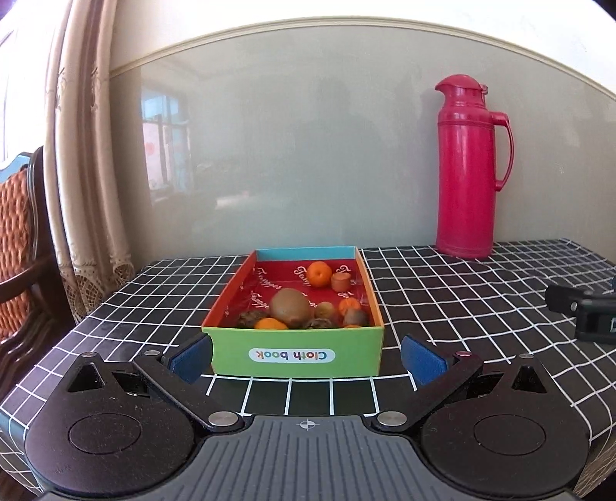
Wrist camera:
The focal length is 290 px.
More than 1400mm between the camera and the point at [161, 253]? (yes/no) no
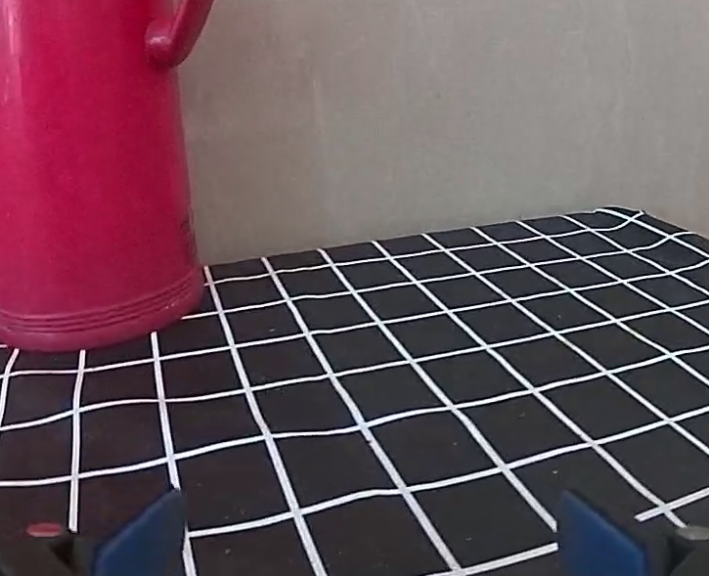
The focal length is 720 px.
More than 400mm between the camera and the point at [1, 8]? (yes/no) no
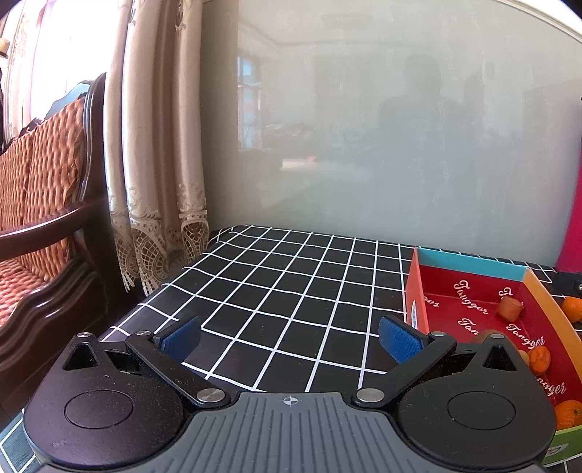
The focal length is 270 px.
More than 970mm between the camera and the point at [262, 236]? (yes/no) no
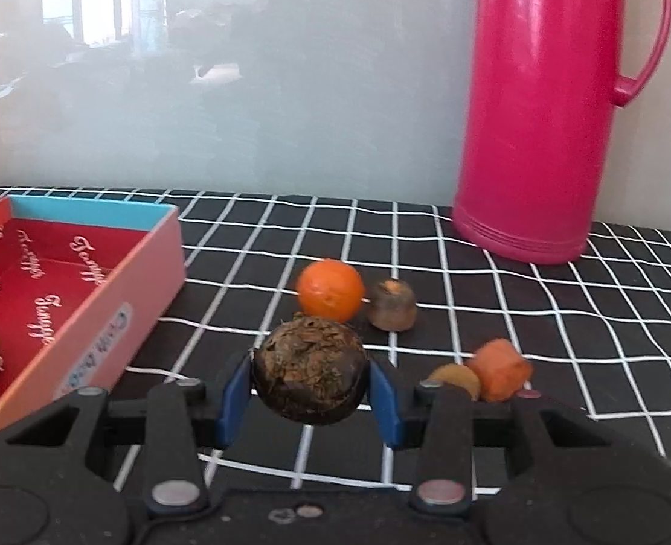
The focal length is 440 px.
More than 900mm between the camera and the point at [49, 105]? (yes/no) no
